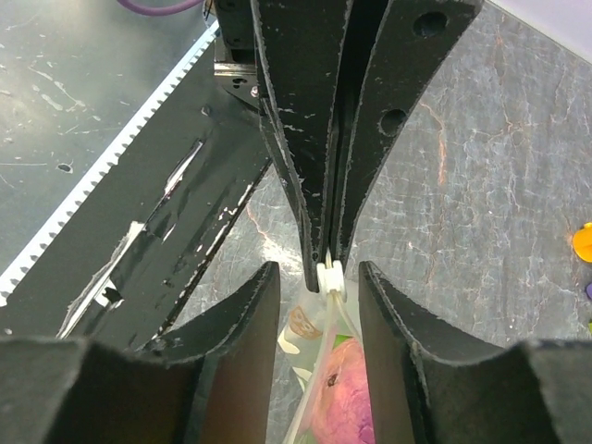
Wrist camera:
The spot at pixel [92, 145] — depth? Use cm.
36.8 centimeters
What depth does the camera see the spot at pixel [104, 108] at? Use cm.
38.0 centimeters
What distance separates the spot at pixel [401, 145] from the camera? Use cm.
42.7 centimeters
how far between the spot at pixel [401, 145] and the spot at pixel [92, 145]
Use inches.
11.9 inches
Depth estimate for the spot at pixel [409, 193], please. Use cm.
41.2 centimeters
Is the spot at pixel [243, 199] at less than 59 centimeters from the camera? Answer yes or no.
yes
